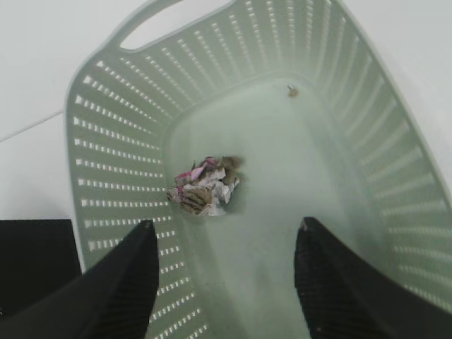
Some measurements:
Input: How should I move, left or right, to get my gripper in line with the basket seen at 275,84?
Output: right
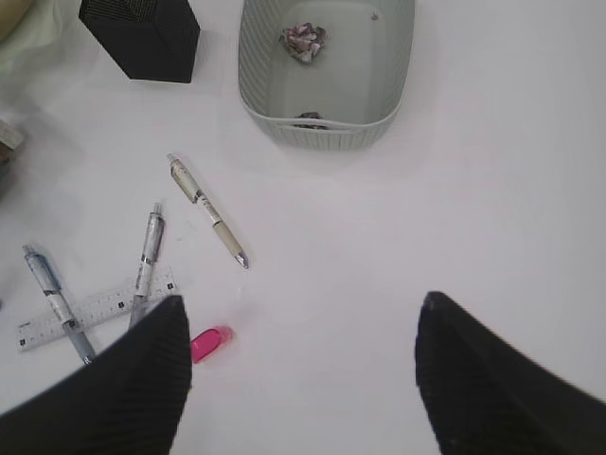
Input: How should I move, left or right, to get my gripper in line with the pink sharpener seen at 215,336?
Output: left
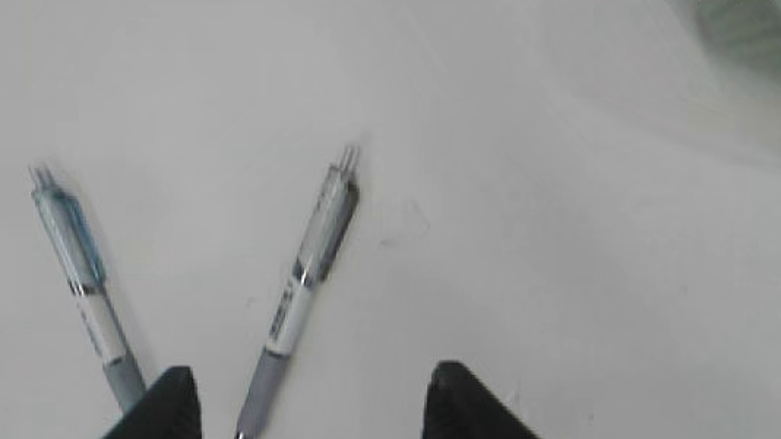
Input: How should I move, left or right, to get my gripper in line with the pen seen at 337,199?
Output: right
